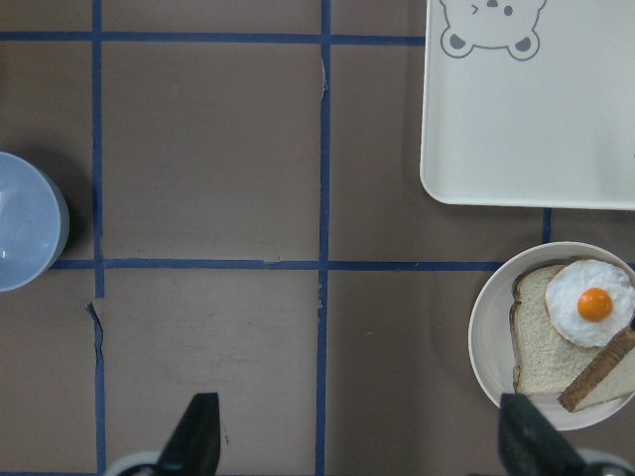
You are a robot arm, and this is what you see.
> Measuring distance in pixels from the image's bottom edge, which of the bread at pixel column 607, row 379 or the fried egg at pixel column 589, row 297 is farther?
The fried egg.
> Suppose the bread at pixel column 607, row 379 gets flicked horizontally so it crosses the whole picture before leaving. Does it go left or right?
Left.
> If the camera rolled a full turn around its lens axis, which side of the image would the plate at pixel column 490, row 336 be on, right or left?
Right.
